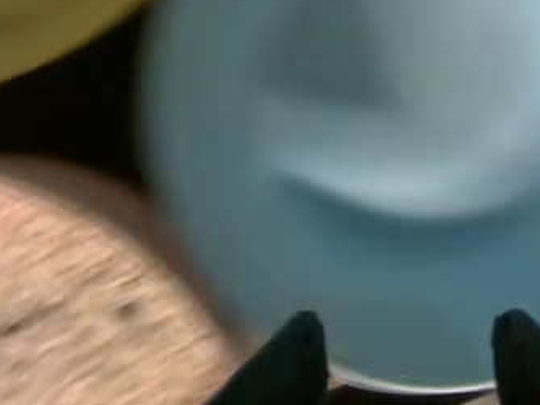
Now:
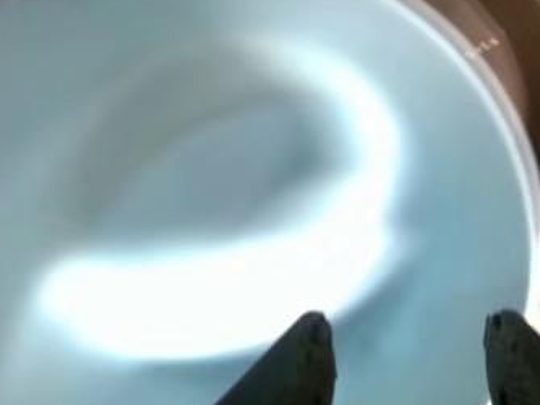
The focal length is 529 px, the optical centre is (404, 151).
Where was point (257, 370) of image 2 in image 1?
on the gripper
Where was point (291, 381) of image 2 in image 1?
on the gripper
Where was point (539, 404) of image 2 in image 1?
on the gripper
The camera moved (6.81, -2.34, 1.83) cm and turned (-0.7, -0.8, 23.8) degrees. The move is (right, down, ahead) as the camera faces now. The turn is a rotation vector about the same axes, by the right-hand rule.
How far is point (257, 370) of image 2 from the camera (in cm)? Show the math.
Match in image 1: it moves with the camera, so can't triangulate
Depth by eye ≈ 7.1 cm
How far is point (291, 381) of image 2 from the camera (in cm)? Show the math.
Match in image 1: it moves with the camera, so can't triangulate
Depth by eye ≈ 7.4 cm
